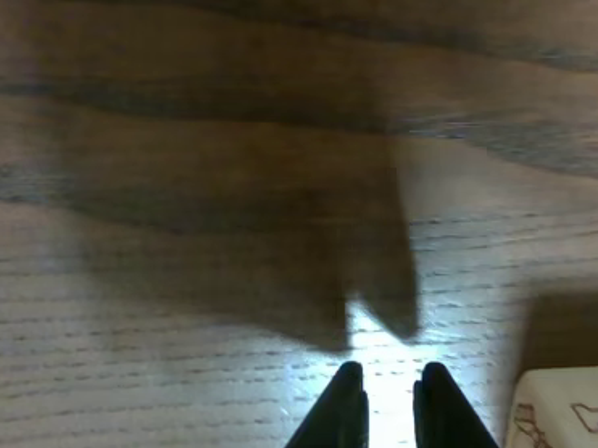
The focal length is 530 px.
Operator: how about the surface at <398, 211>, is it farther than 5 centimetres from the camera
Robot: Yes.
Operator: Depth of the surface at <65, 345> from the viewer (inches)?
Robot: 4.0 inches.
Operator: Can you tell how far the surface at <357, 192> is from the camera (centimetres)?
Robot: 9.1 centimetres.
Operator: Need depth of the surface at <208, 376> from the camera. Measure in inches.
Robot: 4.2 inches.
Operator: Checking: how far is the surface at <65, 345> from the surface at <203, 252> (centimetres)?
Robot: 3.1 centimetres.
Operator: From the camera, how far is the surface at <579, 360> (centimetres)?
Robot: 10.6 centimetres.
